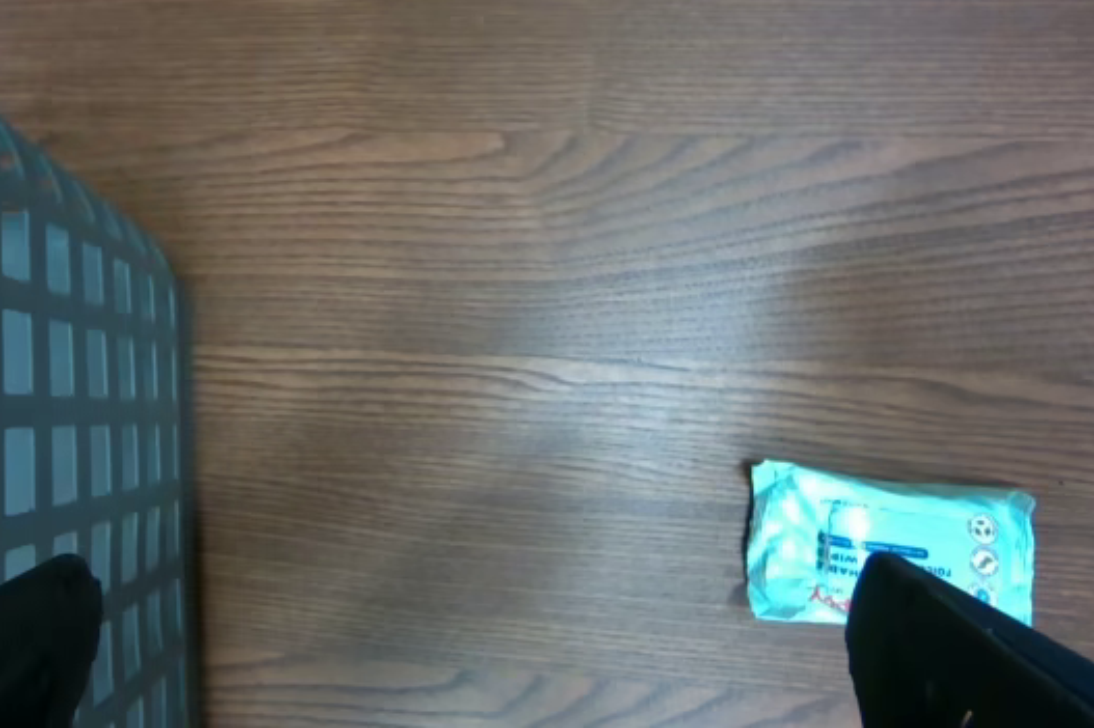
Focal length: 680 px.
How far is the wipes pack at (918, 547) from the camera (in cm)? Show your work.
Real size ≈ 12.7 cm
Edges: (748, 539), (1032, 553)
Size in pixels = √((1032 − 748)² + (553 − 539)²) = 284 px
Depth = focal length × real size ÷ size in pixels = 680 × 12.7 ÷ 284 = 30.4 cm
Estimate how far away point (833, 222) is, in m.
0.35
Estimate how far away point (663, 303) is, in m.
0.35
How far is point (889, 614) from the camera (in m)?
0.07
